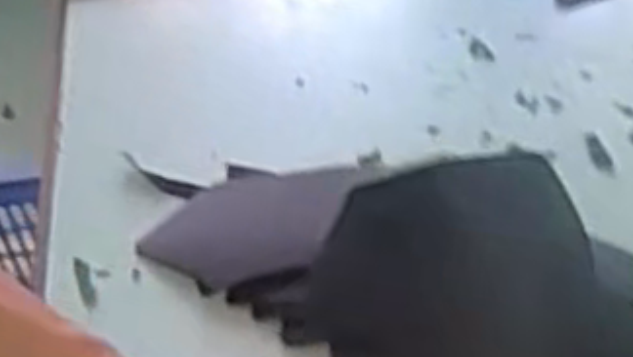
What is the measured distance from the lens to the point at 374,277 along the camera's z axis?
1.995 ft

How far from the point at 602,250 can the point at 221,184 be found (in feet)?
0.667

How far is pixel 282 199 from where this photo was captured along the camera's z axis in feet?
2.177

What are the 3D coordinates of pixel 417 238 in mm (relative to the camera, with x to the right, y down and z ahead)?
(48, 29, 608)

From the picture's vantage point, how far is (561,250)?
0.604 m

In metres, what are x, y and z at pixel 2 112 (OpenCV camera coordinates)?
(-0.465, -0.099, 1.851)

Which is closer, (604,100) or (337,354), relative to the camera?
(337,354)

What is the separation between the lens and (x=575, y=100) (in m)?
0.713

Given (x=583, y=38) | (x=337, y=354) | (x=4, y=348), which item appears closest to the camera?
(x=4, y=348)

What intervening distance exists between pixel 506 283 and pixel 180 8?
30.2cm

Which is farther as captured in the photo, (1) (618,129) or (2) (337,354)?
(1) (618,129)

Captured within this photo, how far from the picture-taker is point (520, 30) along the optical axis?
75.4 cm

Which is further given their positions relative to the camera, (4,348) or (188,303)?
(188,303)

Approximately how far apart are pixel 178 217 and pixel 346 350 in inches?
4.98

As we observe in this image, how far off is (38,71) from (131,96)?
121.9 cm

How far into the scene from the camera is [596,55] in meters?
0.736

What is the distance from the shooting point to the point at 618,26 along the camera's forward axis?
2.471ft

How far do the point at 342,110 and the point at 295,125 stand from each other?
30 mm

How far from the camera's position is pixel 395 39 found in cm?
75.6

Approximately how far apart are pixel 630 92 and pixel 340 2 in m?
0.185

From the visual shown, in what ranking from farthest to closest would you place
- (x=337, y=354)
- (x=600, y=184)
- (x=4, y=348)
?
(x=600, y=184)
(x=337, y=354)
(x=4, y=348)

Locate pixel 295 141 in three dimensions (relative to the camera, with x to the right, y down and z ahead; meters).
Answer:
(-0.011, -0.021, 0.699)

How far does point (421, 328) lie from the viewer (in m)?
0.597
